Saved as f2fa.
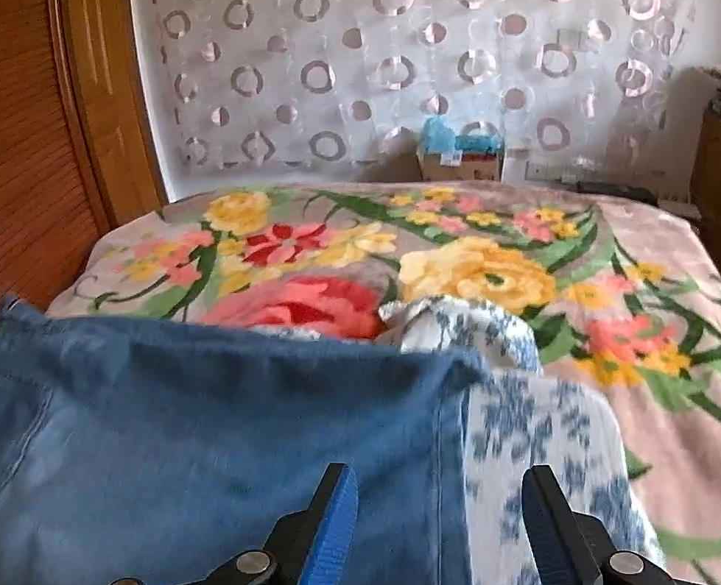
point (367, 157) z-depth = 1.9 m.
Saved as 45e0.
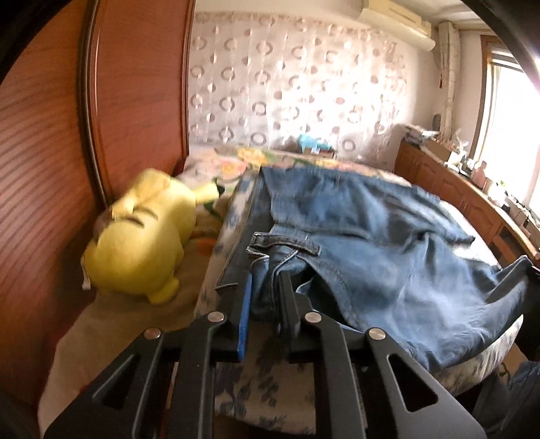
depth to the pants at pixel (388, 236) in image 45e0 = 0.3 m.
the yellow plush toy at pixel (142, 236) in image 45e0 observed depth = 0.3 m.
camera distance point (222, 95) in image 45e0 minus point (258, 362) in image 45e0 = 1.5 m.
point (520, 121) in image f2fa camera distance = 1.7 m.
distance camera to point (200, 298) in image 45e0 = 0.2 m.
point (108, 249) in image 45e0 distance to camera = 0.3 m.
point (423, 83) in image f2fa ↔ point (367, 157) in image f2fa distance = 0.4 m.
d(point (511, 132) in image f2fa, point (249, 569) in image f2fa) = 1.9 m.
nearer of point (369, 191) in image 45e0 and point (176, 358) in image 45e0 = Point (176, 358) in image 45e0.
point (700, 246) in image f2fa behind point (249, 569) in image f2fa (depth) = 0.8 m.
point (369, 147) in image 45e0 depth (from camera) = 1.9 m.
